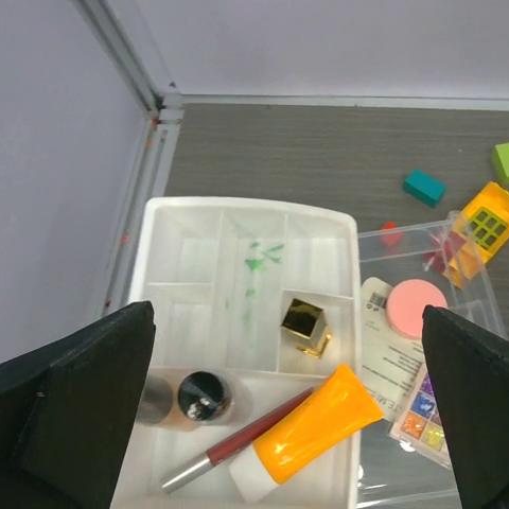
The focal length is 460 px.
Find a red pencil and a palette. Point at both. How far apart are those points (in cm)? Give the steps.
Red pencil: at (196, 467), depth ≈ 34.0 cm
Palette: at (418, 429), depth ≈ 39.3 cm
Gap across the image ≈ 18.0 cm
Depth gap = 39.3 - 34.0 = 5.3 cm
Total distance = √(gap across the image² + depth gap²) = √(18.0² + 5.3²) = 18.8 cm
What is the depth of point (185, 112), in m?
0.731
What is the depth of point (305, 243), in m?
0.398
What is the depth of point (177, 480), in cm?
33.9
